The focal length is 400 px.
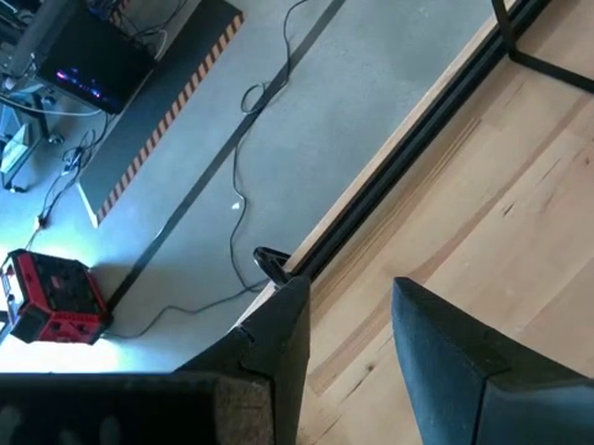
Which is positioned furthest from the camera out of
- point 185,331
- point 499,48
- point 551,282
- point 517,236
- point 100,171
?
point 100,171

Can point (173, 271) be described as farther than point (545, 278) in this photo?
Yes

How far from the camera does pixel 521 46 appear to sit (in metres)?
0.391

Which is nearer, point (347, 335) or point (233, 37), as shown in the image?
point (347, 335)

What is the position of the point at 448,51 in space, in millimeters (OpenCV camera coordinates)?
(546, -617, 1411)

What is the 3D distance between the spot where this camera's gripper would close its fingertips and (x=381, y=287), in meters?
0.311

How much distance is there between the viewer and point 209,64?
2.255m

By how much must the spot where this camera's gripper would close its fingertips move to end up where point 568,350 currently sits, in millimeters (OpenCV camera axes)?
(199, 81, 193)

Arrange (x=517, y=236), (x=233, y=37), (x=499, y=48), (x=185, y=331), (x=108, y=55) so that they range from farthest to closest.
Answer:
(x=108, y=55)
(x=233, y=37)
(x=185, y=331)
(x=499, y=48)
(x=517, y=236)

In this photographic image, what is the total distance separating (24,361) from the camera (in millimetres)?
2527

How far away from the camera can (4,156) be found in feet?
10.636

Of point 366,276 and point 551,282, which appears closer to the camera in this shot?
point 551,282

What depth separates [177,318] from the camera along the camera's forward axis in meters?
1.848

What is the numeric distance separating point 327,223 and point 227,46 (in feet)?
6.726

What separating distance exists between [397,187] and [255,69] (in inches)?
69.77

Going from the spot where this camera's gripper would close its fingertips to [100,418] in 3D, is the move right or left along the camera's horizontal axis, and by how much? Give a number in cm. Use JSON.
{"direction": "left", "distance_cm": 3.4}

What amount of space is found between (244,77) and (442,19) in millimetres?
998

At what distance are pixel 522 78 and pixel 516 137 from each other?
0.064m

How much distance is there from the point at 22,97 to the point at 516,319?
3.565 m

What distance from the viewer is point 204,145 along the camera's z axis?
207.8 cm

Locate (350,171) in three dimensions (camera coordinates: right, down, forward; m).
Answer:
(0.206, -0.195, 1.516)

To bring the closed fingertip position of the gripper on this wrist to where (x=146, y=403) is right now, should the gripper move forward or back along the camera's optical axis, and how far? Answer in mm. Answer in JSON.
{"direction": "back", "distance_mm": 73}

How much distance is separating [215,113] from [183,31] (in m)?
0.780

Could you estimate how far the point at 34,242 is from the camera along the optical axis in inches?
113.38

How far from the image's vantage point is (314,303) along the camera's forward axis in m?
0.449

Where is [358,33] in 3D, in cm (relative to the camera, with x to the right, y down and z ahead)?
(26.1, -80.2, 169.0)

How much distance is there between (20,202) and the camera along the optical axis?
3.194 meters
